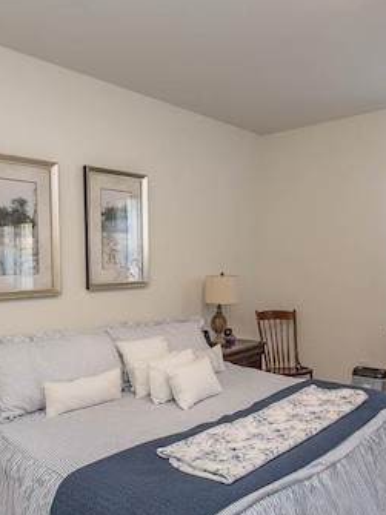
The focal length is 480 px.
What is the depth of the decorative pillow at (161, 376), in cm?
279.1
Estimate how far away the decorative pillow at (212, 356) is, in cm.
336.9
